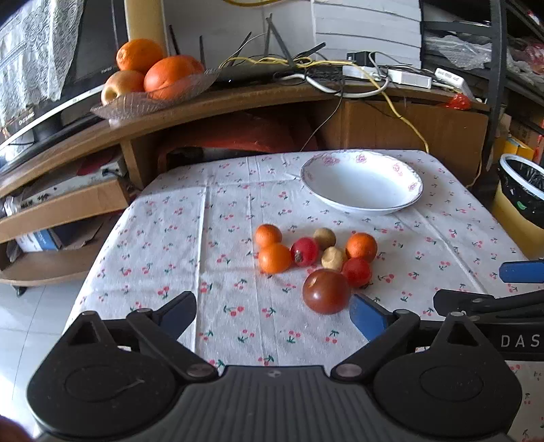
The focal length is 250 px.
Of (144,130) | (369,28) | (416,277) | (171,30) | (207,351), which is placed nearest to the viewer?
(207,351)

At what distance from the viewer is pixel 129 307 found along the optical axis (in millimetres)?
222

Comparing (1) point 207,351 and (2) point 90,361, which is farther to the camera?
(1) point 207,351

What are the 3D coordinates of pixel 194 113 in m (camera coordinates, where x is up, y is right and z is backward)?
(0.189, -0.122, -0.346)

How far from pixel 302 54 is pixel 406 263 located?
1.823 ft

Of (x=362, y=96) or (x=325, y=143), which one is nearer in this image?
(x=362, y=96)

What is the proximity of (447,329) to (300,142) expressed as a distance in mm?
551

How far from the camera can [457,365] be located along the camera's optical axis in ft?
0.167

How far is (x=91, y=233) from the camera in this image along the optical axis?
55.1 cm

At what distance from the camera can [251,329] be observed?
8.26 inches

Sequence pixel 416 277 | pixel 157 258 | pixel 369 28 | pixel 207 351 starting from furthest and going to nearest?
pixel 369 28 > pixel 157 258 > pixel 416 277 > pixel 207 351

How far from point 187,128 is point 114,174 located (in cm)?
18.5

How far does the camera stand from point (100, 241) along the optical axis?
537mm

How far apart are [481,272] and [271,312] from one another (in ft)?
0.823

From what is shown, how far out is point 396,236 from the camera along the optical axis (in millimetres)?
285

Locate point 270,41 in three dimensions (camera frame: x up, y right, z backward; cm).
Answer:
(55.0, -0.9, -56.5)

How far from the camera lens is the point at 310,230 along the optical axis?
310 mm

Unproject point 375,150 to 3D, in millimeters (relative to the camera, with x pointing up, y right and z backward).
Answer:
(169, 201, -453)

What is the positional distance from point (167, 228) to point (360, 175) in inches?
12.13

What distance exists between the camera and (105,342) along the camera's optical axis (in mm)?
62

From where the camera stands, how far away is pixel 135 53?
29.6cm

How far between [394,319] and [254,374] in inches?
2.56
